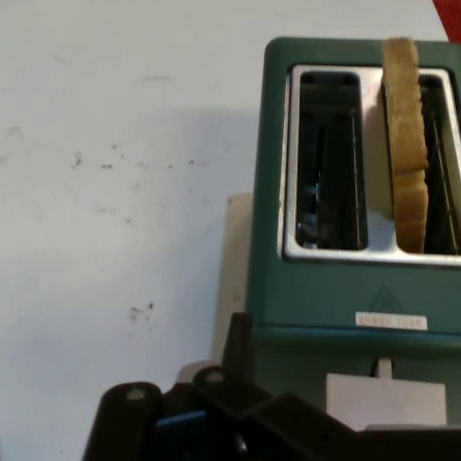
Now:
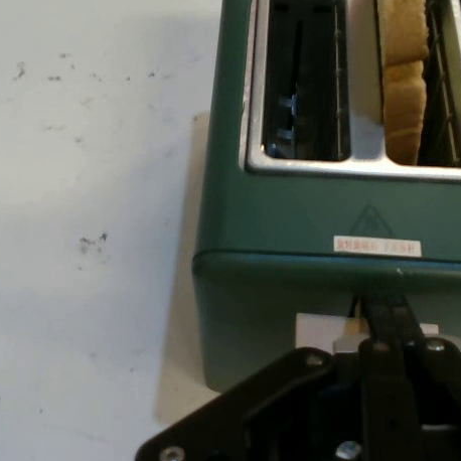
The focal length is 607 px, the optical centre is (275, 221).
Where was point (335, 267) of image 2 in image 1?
[357, 338]
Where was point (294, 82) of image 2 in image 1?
[317, 172]
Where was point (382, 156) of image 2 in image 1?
[394, 246]
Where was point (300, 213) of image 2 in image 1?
[328, 294]
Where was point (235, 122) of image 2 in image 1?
[273, 218]
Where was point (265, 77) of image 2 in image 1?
[296, 179]
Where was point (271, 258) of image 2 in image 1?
[305, 331]
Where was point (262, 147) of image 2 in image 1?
[295, 238]
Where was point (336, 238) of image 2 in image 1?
[358, 314]
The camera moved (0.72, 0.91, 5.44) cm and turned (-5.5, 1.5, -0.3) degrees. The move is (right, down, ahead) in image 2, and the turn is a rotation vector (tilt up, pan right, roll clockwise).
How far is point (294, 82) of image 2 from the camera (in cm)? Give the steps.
In image 1: (317, 172)
Lens distortion: small
Without the rotation = (317, 172) rotated by (5.5, -1.5, 0.3) degrees = (302, 113)
Parallax in y = 113 - 82 = 31 px
Pixels from centre = 113 - 221 = -108 px
Depth = (focal length × move down - pixels from centre × move ahead) / parallax = (607 × 0.91 - (-108) × 5.44) / 31 = (552.37 - (-587.52)) / 31 = 1139.89 / 31 = 36.8 cm
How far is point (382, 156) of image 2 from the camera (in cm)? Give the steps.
In image 1: (394, 246)
Lens distortion: small
Without the rotation = (394, 246) rotated by (5.5, -1.5, 0.3) degrees = (378, 188)
Parallax in y = 188 - 156 = 32 px
Pixels from centre = 188 - 221 = -33 px
Depth = (focal length × move down - pixels from centre × move ahead) / parallax = (607 × 0.91 - (-33) × 5.44) / 32 = (552.37 - (-179.52)) / 32 = 731.89 / 32 = 22.9 cm
